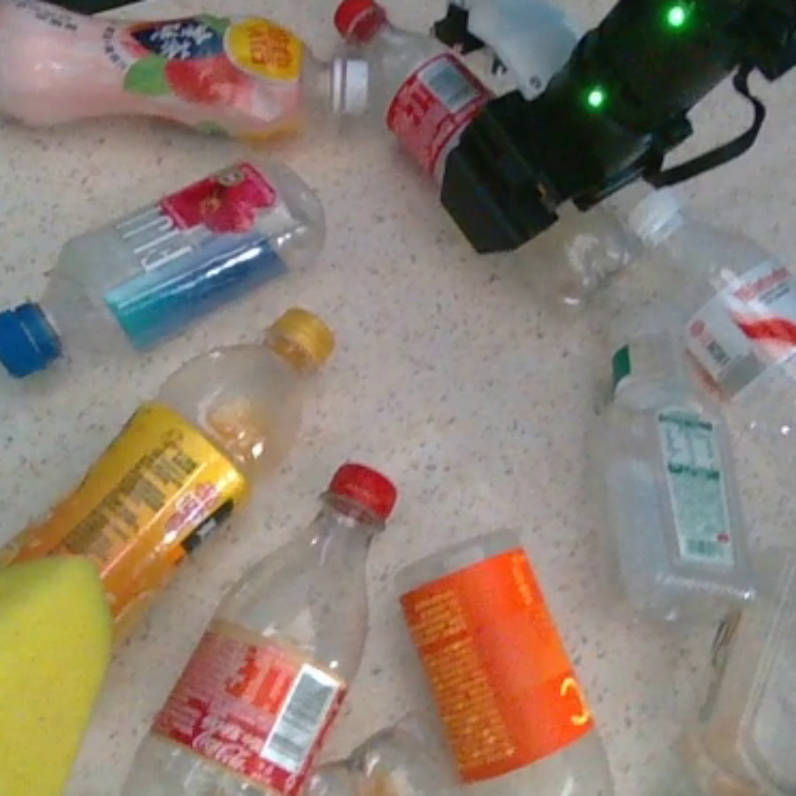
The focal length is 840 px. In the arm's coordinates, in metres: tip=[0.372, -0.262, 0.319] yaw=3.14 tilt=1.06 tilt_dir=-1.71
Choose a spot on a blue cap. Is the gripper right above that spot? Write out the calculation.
Blue cap: pixel (26, 343)
Where the gripper would land: (324, 760)
Offset right in the picture ~ -0.149 m
Offset up in the picture ~ 0.160 m
Picture right, in the arm's axes = (cos(yaw), sin(yaw)) = (cos(3.14), sin(3.14)) = (-1.000, 0.002)
Picture up, in the arm's axes = (-sin(yaw), cos(yaw)) = (-0.002, -1.000)
Move = offset right * picture right + offset up * picture up = -0.149 * (-1.000, 0.002) + 0.160 * (-0.002, -1.000) = (0.149, -0.160) m
Target = tip + move = (0.372, -0.262) + (0.149, -0.160) = (0.521, -0.422) m
Length of the move = sqrt(0.149**2 + (-0.160)**2) = 0.219 m
Lined up (within 0.02 m)? 0.219 >= 0.02, so no
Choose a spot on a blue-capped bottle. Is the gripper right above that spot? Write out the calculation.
Blue-capped bottle: pixel (129, 281)
Where the gripper would land: (324, 760)
Offset right in the picture ~ -0.110 m
Offset up in the picture ~ 0.189 m
Picture right, in the arm's axes = (cos(yaw), sin(yaw)) = (cos(3.14), sin(3.14)) = (-1.000, 0.002)
Picture up, in the arm's axes = (-sin(yaw), cos(yaw)) = (-0.002, -1.000)
Move = offset right * picture right + offset up * picture up = -0.110 * (-1.000, 0.002) + 0.189 * (-0.002, -1.000) = (0.110, -0.189) m
Target = tip + move = (0.372, -0.262) + (0.110, -0.189) = (0.482, -0.451) m
Length of the move = sqrt(0.110**2 + (-0.189)**2) = 0.219 m
Lined up (within 0.02 m)? 0.219 >= 0.02, so no
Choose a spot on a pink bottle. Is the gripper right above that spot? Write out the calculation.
Pink bottle: pixel (50, 65)
Where the gripper would land: (324, 760)
Offset right in the picture ~ -0.176 m
Offset up in the picture ~ 0.311 m
Picture right, in the arm's axes = (cos(yaw), sin(yaw)) = (cos(3.14), sin(3.14)) = (-1.000, 0.002)
Picture up, in the arm's axes = (-sin(yaw), cos(yaw)) = (-0.002, -1.000)
Move = offset right * picture right + offset up * picture up = -0.176 * (-1.000, 0.002) + 0.311 * (-0.002, -1.000) = (0.175, -0.311) m
Target = tip + move = (0.372, -0.262) + (0.175, -0.311) = (0.547, -0.573) m
Length of the move = sqrt(0.175**2 + (-0.311)**2) = 0.357 m
Lined up (within 0.02 m)? 0.357 >= 0.02, so no
